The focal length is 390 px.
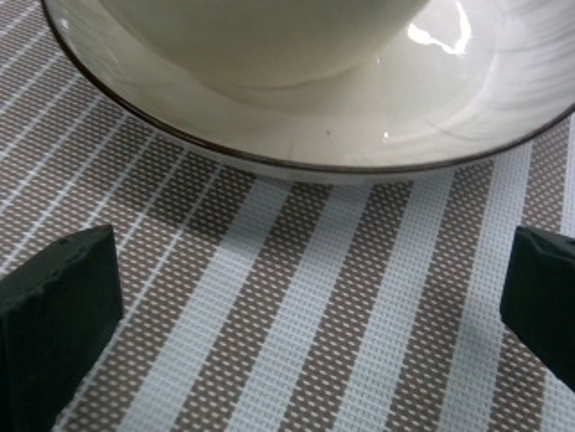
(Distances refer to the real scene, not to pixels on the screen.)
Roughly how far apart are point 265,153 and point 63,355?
7.2cm

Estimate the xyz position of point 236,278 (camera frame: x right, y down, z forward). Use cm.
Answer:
(-1.4, 1.7, 10.6)

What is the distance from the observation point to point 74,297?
0.066 meters

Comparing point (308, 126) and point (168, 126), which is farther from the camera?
point (308, 126)

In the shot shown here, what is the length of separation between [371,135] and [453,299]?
0.173ft

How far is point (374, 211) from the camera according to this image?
0.388ft

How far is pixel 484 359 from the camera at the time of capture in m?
0.100

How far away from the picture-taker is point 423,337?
102mm

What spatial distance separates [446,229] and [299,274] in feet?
0.153

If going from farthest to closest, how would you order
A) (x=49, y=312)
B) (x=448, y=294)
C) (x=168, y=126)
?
(x=448, y=294) > (x=168, y=126) > (x=49, y=312)

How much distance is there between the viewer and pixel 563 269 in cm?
7.1

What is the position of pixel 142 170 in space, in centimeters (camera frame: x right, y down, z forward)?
(-4.5, -1.4, 11.9)

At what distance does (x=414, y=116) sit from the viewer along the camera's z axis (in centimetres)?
12.5

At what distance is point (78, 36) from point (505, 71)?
0.135 meters

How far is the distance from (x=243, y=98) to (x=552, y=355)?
10.4cm

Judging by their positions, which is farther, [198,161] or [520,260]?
[198,161]

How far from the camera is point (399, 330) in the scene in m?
0.102

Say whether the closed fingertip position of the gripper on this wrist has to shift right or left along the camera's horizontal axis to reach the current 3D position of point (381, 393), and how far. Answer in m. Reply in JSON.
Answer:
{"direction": "right", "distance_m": 0.018}

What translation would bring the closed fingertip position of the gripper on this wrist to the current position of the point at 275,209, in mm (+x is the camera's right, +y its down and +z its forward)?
(-8, -10, 4)

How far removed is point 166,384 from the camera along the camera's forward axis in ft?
0.304

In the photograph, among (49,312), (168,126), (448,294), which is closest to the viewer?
(49,312)

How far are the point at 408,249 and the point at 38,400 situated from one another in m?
0.093

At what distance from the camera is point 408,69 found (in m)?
0.136

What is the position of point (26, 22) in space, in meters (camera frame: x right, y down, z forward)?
(-0.101, -0.075, 0.146)

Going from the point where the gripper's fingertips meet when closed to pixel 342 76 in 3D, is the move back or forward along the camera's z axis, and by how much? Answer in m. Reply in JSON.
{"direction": "forward", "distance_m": 0.020}

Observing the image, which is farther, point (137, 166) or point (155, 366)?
point (137, 166)

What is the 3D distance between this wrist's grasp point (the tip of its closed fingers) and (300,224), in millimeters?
6
